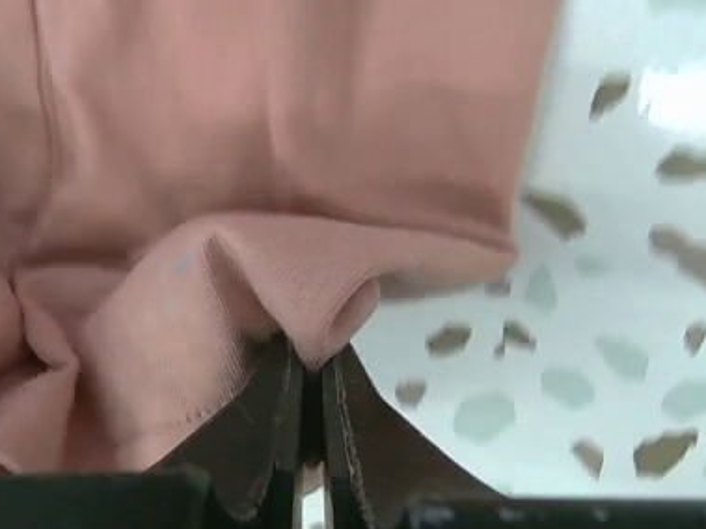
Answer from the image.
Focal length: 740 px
Input: i need the depth for the point at (379, 67)
(A) 0.345m
(B) 0.164m
Output: B
Input: What distance separates the point at (410, 13) from the camera?
(A) 0.099m
(B) 0.256m
(C) 0.159m
(D) 0.413m
Output: C
Input: Is the point at (433, 34) more than 0.2m from where the picture was taken?
(A) Yes
(B) No
Output: B
